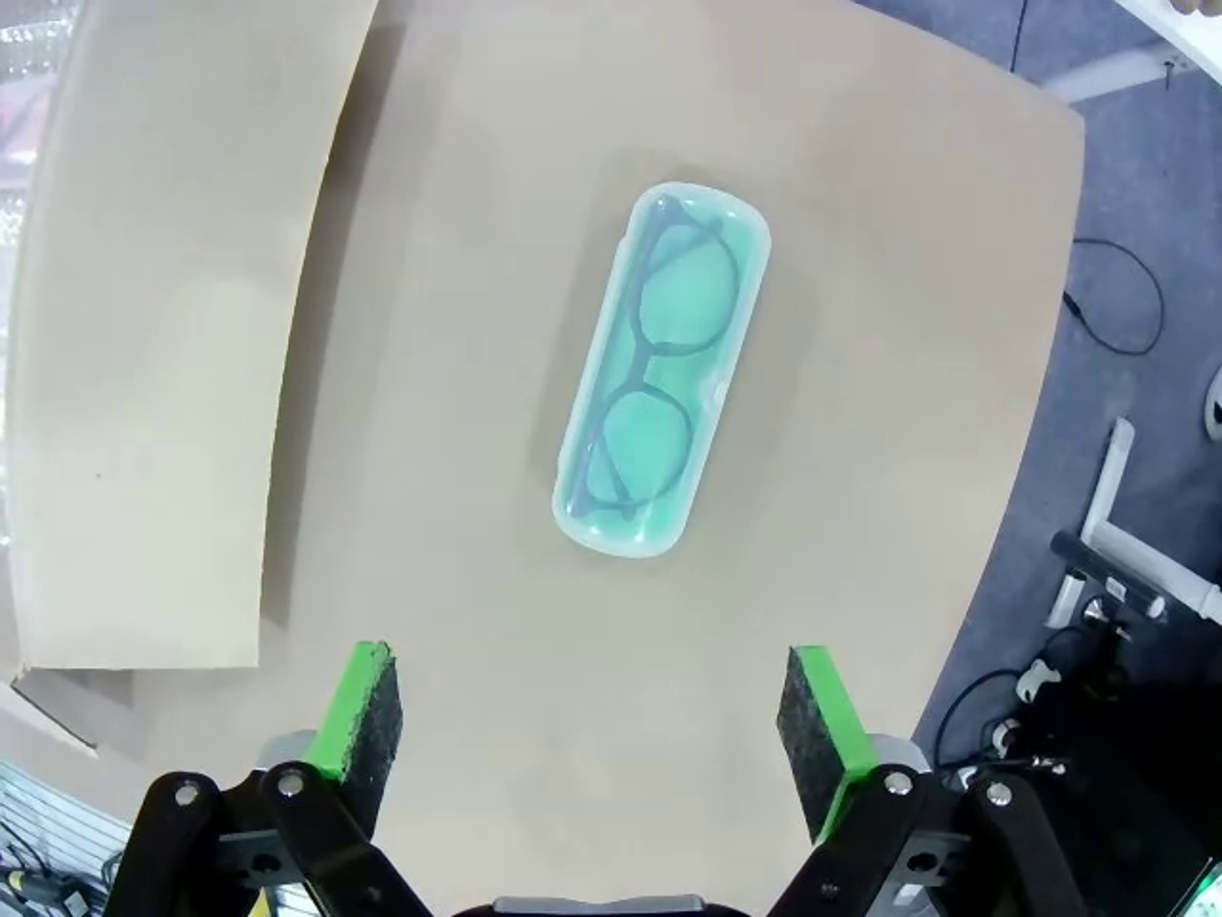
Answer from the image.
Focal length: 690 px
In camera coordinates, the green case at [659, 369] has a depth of 0.294 metres.
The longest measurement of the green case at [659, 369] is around 0.170 metres.
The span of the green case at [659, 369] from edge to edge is 0.063 metres.
